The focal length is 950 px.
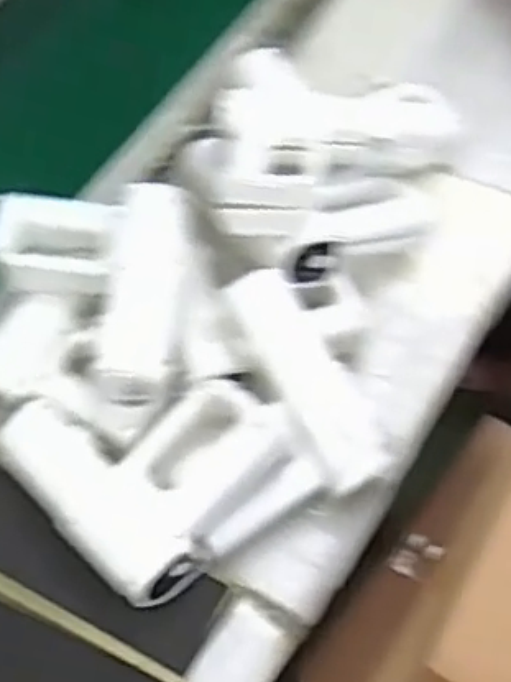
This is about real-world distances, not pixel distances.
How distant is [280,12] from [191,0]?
0.542ft

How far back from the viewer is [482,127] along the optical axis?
1102mm

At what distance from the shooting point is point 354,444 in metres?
0.840

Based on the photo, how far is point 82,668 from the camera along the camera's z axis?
79.5 cm

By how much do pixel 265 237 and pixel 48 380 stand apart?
0.246 meters

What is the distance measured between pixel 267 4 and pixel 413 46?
0.667 feet

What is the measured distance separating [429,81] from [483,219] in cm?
21.4

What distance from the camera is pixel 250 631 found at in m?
0.806

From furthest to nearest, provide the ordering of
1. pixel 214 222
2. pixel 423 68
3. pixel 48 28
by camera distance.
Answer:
pixel 48 28 → pixel 423 68 → pixel 214 222

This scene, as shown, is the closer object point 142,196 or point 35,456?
point 35,456

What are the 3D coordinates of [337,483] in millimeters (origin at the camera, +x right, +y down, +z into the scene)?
(73, 127, 838)

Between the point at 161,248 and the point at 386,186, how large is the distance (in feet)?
0.781

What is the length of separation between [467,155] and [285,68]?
22.6cm

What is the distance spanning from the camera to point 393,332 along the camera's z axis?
0.921 metres

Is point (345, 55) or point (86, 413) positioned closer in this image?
point (86, 413)

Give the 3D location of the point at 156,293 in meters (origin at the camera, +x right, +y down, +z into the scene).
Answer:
(-0.090, -0.043, 0.869)

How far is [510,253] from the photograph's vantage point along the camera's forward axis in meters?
1.021

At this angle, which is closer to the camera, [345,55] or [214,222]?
[214,222]

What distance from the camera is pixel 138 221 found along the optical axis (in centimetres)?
92.0

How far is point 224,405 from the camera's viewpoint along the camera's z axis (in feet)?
2.621

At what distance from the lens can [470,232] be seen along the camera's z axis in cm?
102.6

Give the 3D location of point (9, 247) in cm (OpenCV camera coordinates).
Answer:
(-24.7, -9.3, 96.1)

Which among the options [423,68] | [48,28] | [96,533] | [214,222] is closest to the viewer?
[96,533]
